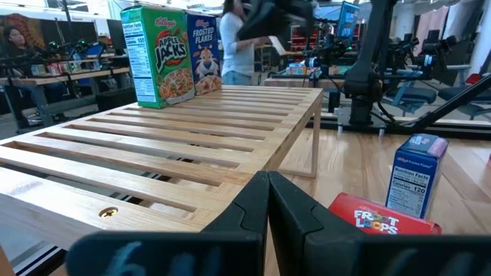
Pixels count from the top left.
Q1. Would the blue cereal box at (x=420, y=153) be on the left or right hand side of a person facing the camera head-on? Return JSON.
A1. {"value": "left"}

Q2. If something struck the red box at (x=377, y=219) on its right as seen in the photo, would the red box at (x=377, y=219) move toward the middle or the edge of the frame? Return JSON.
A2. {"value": "the middle"}

